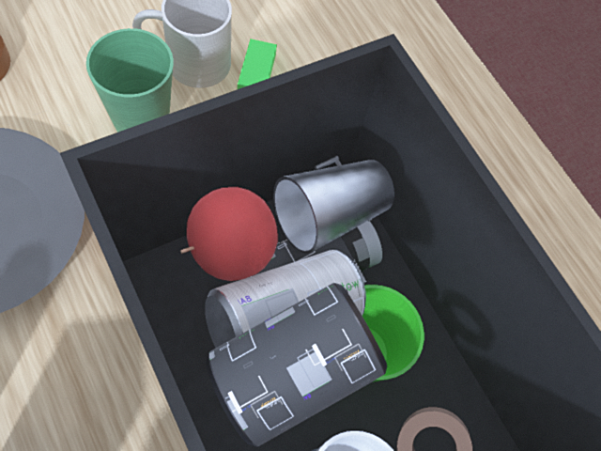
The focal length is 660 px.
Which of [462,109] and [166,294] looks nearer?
[166,294]

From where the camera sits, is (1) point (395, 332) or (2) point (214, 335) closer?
(2) point (214, 335)

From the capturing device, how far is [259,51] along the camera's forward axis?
0.81 meters

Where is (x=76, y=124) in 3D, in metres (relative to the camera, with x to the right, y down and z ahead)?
(-0.259, -0.117, 0.760)

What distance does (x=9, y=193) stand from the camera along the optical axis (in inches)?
28.02

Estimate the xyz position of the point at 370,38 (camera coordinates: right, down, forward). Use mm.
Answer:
(91, -243, 860)

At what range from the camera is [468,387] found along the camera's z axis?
0.68 metres

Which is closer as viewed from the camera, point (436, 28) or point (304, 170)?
point (304, 170)

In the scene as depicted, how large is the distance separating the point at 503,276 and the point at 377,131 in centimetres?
19.8

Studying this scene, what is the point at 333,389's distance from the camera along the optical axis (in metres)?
0.44

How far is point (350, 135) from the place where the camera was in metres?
0.70

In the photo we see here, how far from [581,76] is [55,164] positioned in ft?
4.80

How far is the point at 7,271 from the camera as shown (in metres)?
0.68

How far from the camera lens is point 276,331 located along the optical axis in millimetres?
447

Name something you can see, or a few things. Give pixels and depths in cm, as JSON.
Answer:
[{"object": "box", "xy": [257, 62], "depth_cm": 79.7}, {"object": "cup", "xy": [131, 73], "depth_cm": 73.4}, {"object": "mug", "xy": [195, 51], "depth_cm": 73.8}]

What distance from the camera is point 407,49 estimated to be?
85.9cm

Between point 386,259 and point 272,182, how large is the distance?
15.2 centimetres

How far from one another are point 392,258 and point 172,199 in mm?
254
